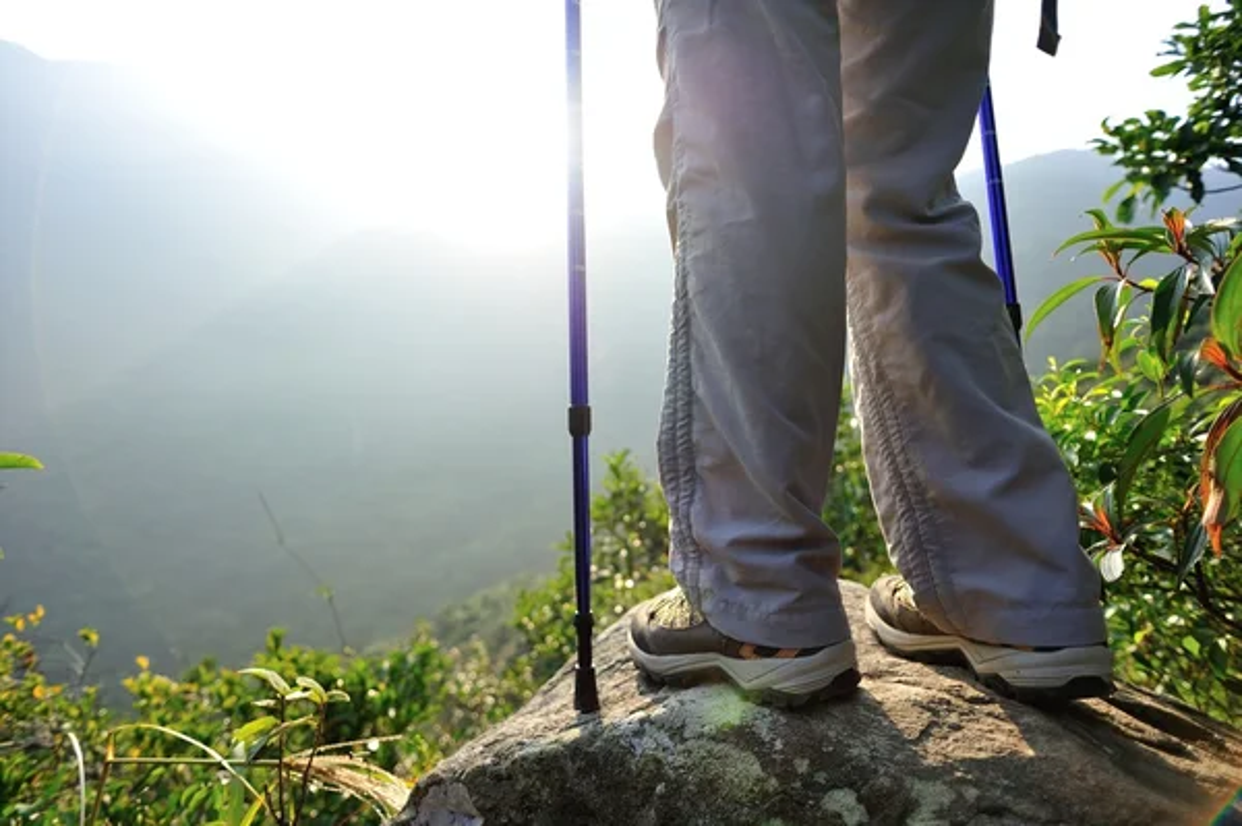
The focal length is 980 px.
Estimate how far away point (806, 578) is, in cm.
80.9
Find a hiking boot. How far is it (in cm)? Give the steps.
Location: (984, 657)
Edges: (868, 613), (1110, 692)
Apparent span = √((1110 - 868)² + (692 - 613)²) = 255 px
True span ≈ 22.1 cm
Depth = focal length × true span / apparent span = 980 × 22.1 / 255 = 84.9 cm
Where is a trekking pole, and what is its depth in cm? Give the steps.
Location: (998, 212)
Edges: (984, 90), (1019, 340)
Apparent span = √((1019 - 984)² + (340 - 90)²) = 252 px
True span ≈ 30.3 cm
Depth = focal length × true span / apparent span = 980 × 30.3 / 252 = 117.8 cm
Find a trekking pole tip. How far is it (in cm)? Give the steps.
Location: (584, 667)
Edges: (582, 613), (586, 713)
Apparent span = √((586 - 582)² + (713 - 613)²) = 100 px
True span ≈ 8.9 cm
Depth = focal length × true span / apparent span = 980 × 8.9 / 100 = 87.2 cm
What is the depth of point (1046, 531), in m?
0.841
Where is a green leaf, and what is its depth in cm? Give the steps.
Location: (1122, 239)
Edges: (1056, 249), (1164, 239)
Apparent span = √((1164 - 1056)² + (249 - 239)²) = 108 px
True span ≈ 10.6 cm
Depth = focal length × true span / apparent span = 980 × 10.6 / 108 = 96.2 cm
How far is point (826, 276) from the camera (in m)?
0.819
